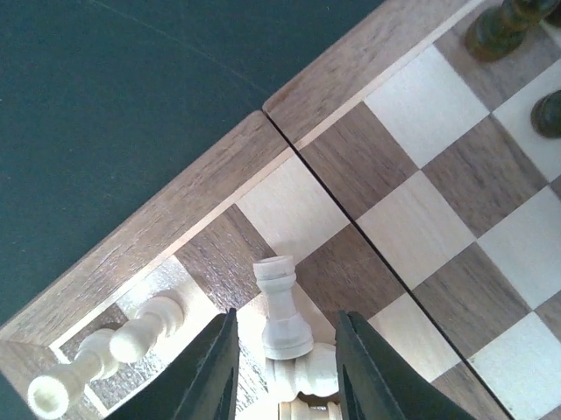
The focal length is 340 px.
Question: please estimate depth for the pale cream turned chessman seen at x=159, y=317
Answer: around 0.116 m

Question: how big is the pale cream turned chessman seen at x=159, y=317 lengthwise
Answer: around 0.028 m

